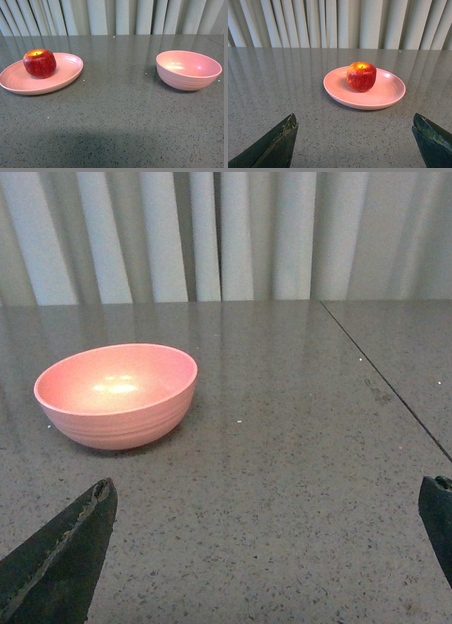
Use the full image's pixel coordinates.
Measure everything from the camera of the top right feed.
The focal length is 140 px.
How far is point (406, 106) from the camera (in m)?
0.307
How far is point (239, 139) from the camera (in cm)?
22.4
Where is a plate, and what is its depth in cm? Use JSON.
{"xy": [387, 92], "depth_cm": 34.5}
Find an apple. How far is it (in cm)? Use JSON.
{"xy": [361, 76], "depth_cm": 30.7}
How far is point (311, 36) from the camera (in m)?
0.692
